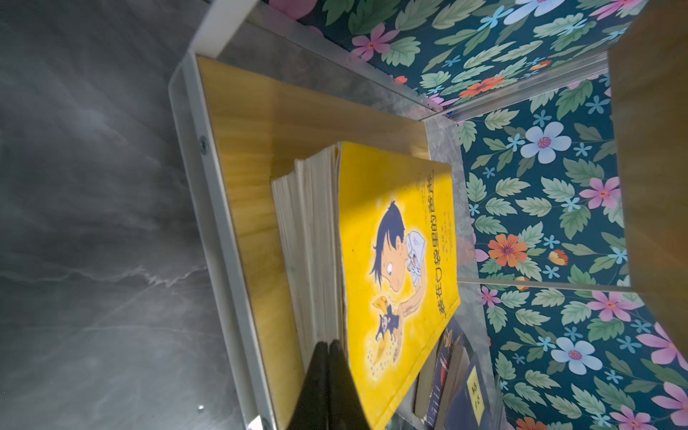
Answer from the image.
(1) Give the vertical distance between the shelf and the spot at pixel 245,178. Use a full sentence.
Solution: The spot at pixel 245,178 is 0 millimeters above the shelf.
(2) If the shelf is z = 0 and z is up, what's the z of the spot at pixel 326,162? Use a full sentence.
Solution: Measured up from the shelf, the spot at pixel 326,162 is at 36 millimeters.
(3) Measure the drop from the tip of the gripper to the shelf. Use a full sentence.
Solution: To bring its tips level with the shelf, the hand must descend 37 millimeters.
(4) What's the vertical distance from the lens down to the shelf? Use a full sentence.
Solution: The camera is 105 millimeters above the shelf.
